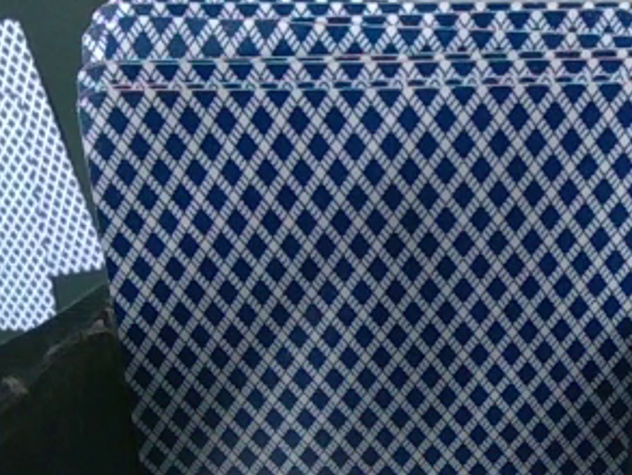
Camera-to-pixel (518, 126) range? 9.9 cm.
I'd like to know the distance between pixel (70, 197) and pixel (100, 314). Somewhere around 21.4 cm.
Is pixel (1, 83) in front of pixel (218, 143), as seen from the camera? No.
